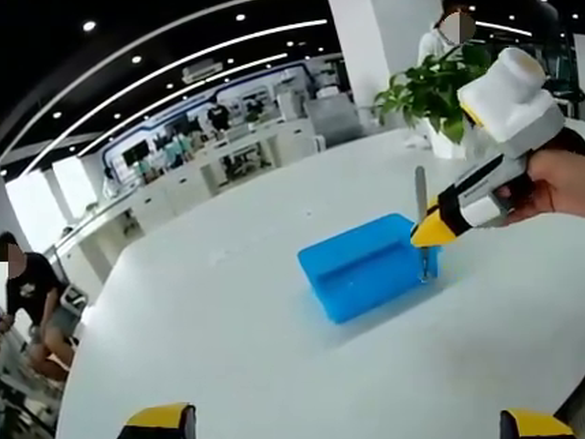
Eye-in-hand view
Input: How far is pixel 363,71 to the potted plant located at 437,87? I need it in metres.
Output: 2.592 metres
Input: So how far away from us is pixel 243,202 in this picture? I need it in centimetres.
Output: Roughly 92.6 centimetres.
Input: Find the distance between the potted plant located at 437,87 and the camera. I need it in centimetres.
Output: That's 60.4 centimetres.
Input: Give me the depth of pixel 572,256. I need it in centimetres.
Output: 26.8 centimetres, roughly.
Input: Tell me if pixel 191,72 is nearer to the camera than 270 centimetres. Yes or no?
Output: No
